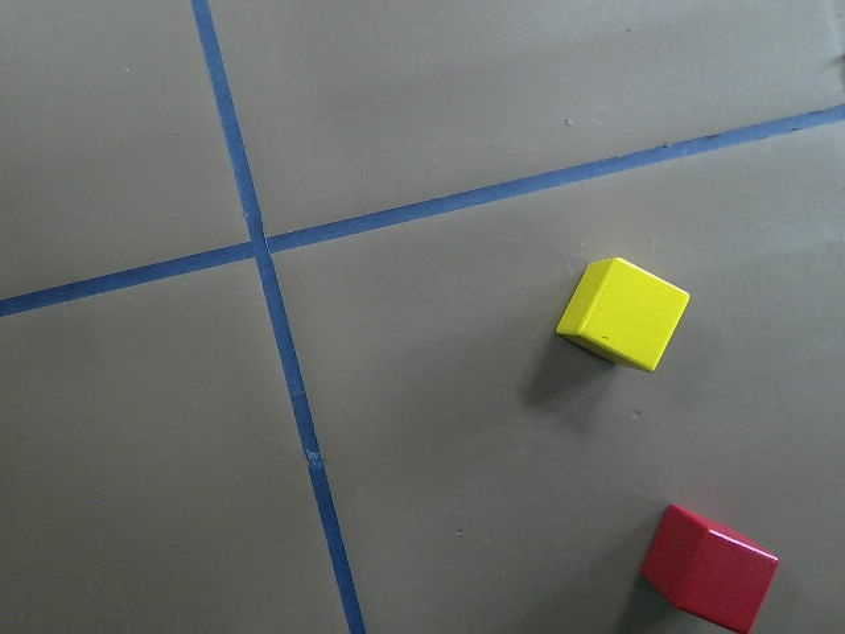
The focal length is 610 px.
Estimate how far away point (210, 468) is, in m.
0.374
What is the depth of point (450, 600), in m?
0.387
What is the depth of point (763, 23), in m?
0.398
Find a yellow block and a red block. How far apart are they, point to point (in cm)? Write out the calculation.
Yellow block: at (623, 313), depth ≈ 34.3 cm
Red block: at (705, 567), depth ≈ 35.1 cm
Difference in the image plane ≈ 15.3 cm
Depth difference = 35.1 - 34.3 = 0.8 cm
Total distance = √(difference in the image plane² + depth difference²) = √(15.3² + 0.8²) = 15.3 cm
